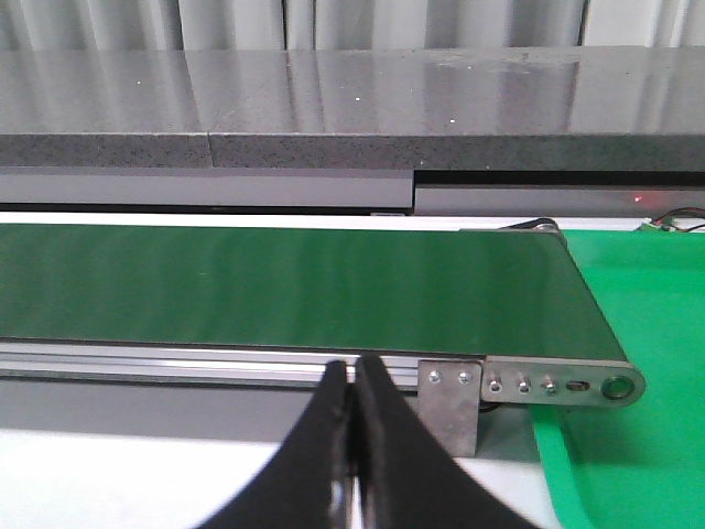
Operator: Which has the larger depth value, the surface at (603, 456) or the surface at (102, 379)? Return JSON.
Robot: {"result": "surface at (102, 379)"}
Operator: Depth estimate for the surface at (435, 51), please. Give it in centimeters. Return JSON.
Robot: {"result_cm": 101.7}
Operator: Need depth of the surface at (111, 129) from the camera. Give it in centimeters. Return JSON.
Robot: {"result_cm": 58.8}
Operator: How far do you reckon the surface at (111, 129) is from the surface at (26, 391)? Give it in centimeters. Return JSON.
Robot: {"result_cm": 32.1}
